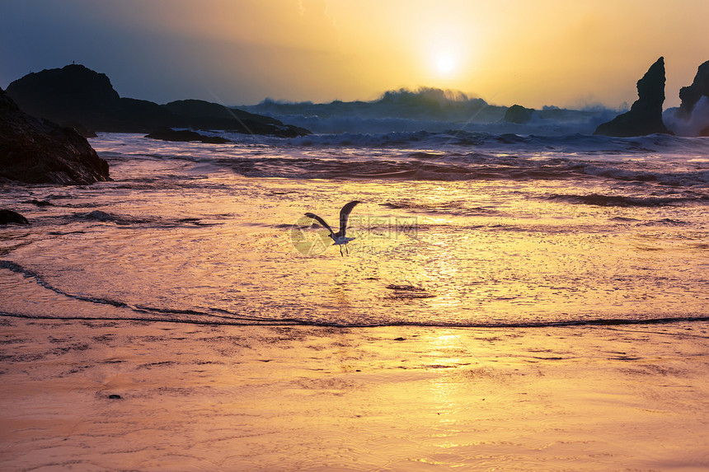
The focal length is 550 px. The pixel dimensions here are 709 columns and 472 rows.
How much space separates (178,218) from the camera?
10.5m

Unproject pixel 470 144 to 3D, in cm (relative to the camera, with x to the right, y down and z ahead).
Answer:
(855, -675, 4041)

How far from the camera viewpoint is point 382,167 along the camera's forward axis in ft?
82.7

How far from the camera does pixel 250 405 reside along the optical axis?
10.9 ft

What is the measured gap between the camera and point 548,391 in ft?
11.8

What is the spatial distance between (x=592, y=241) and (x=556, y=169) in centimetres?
1675

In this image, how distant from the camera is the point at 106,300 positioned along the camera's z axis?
553 cm

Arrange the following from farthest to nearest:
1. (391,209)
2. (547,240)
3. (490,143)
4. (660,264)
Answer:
1. (490,143)
2. (391,209)
3. (547,240)
4. (660,264)

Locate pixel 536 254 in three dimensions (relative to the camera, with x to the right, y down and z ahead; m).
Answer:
(2.59, 0.27, 7.79)

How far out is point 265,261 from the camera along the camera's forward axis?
7320 millimetres

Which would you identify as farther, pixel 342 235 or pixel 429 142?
pixel 429 142

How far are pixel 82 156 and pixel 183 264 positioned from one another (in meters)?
13.1

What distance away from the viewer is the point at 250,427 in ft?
9.98

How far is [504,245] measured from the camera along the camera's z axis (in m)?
8.42

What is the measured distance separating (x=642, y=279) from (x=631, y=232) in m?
3.52

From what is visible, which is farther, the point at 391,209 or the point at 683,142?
the point at 683,142

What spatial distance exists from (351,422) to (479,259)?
15.6 feet

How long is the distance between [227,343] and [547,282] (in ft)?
12.5

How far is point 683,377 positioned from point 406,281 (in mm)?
3169

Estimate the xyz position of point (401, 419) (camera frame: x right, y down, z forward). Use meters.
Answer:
(0.27, 1.06, 3.16)

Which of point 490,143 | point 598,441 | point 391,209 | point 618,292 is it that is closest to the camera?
point 598,441

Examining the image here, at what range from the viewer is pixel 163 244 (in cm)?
820

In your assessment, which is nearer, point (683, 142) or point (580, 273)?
point (580, 273)
